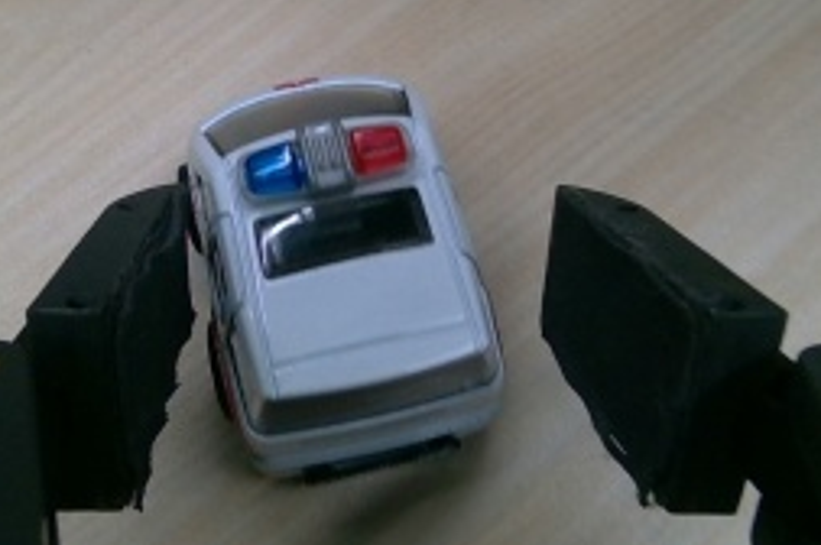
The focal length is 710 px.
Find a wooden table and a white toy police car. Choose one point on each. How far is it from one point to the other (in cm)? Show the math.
Wooden table: at (673, 11), depth ≈ 14.5 cm
White toy police car: at (345, 261), depth ≈ 10.2 cm
Offset across the image ≈ 8.5 cm
Depth offset = 14.5 - 10.2 = 4.3 cm
Total distance = sqrt(offset across the image^2 + depth offset^2) = sqrt(8.5^2 + 4.3^2) = 9.5 cm
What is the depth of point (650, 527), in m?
0.109
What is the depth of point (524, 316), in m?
0.123
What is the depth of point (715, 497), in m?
0.072
